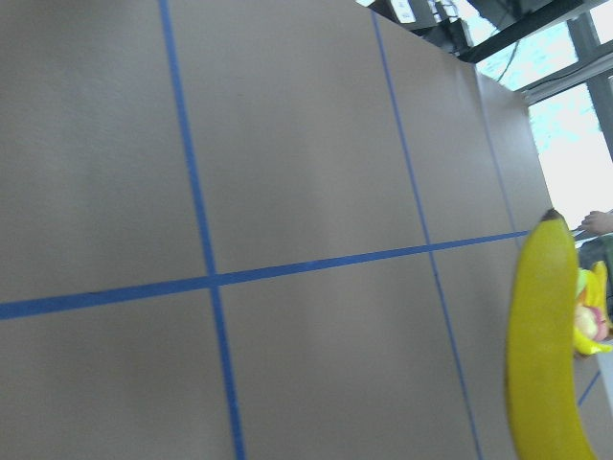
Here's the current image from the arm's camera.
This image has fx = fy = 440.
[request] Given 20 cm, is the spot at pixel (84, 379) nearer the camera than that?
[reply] No.
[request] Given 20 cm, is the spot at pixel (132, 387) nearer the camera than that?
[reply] No.
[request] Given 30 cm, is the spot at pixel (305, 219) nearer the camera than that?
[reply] No.
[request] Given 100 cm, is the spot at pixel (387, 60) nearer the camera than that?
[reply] Yes.
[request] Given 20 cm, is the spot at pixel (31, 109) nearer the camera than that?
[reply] No.
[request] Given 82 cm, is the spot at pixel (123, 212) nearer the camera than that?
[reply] Yes.
